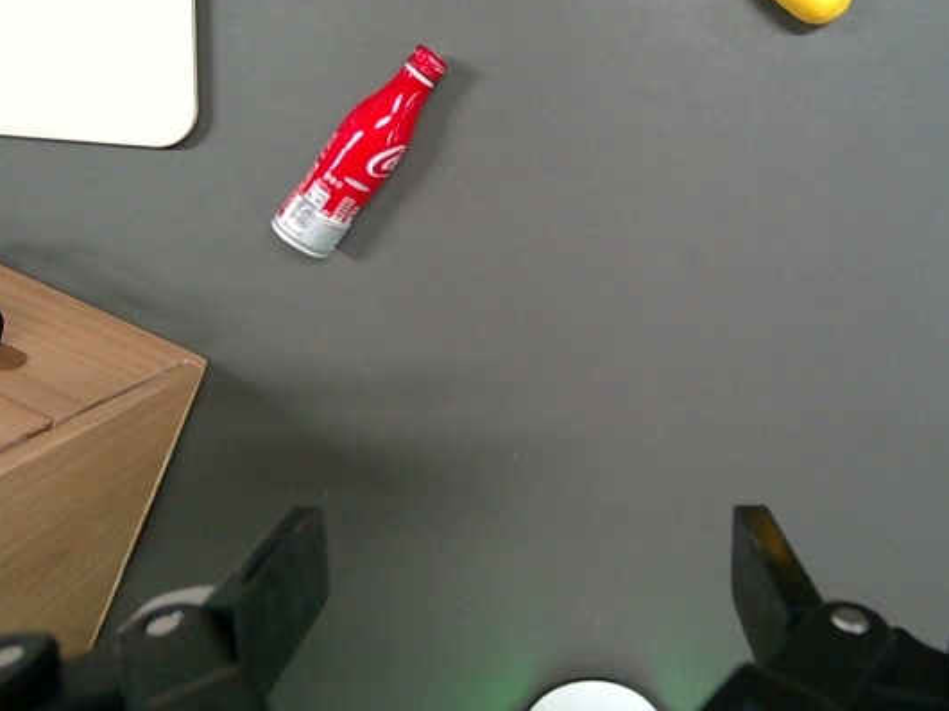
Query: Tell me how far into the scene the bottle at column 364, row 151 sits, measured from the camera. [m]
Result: It's about 0.531 metres away.
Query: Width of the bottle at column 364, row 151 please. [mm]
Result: Probably around 49 millimetres.
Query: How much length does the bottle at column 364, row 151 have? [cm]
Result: Looks like 18.6 centimetres.
